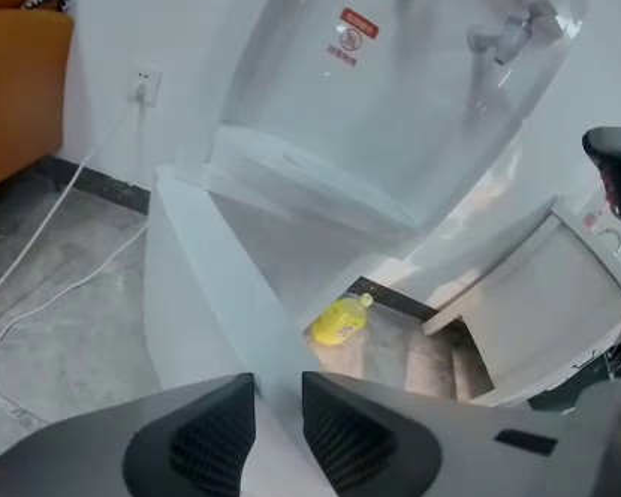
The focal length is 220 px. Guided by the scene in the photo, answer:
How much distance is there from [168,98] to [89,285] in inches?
20.35

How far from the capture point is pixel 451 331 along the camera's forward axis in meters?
1.18

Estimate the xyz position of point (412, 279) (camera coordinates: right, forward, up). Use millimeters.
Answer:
(428, 915, -124)

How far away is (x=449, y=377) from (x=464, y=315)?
304 mm

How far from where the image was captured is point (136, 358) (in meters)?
0.36

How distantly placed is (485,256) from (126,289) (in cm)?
126.0

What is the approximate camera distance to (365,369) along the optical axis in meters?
0.70

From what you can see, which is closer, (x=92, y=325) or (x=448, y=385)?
(x=92, y=325)

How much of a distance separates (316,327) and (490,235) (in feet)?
2.48

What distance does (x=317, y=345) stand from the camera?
0.66 m

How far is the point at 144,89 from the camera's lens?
427mm

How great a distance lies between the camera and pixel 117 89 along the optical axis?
0.41 meters

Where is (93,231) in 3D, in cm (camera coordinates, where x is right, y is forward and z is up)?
(-63.1, 48.8, 6.2)

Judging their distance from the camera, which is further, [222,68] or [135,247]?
[135,247]

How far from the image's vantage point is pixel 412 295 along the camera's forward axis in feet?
3.21

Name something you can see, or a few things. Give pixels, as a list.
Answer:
- cabinet door (196, 276)

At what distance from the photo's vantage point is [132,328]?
1.310 ft

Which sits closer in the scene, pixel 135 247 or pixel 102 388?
pixel 102 388
